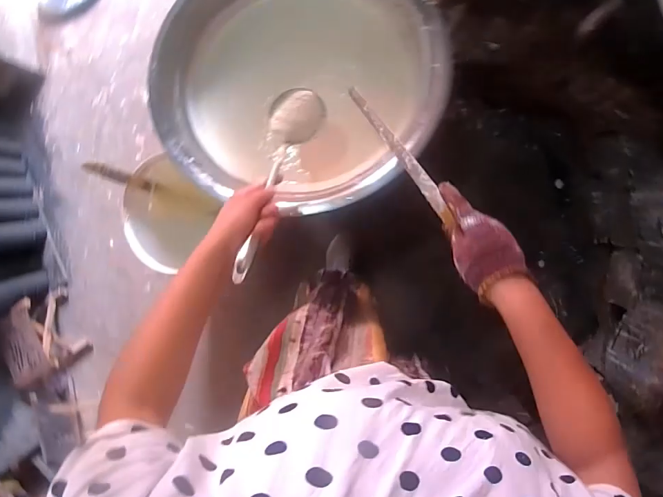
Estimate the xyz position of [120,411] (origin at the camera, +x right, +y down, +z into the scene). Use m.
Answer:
(-0.212, 0.159, 0.360)

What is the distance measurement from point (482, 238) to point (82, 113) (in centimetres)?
162.3

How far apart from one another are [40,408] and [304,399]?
1664mm

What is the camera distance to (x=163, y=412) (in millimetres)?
389

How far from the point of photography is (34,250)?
4.656 feet

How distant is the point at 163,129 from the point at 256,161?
0.219m

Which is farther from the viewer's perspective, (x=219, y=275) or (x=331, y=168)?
(x=331, y=168)

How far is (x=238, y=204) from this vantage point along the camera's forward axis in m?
0.527

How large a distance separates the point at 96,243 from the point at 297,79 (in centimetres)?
113.7

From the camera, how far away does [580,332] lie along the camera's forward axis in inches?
50.46

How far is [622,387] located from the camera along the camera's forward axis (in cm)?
92.4

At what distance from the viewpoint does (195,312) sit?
45.6 centimetres

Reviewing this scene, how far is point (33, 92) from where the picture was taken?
1407 mm

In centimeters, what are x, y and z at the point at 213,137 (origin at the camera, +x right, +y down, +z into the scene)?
(-24.9, -23.1, 84.5)

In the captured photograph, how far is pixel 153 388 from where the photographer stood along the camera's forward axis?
39.1 cm

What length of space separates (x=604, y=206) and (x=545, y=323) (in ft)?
3.246

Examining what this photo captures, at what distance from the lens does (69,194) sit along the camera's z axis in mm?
1473

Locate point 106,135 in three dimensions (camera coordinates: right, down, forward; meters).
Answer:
(-0.871, -0.431, 1.422)

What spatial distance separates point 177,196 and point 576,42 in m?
1.051
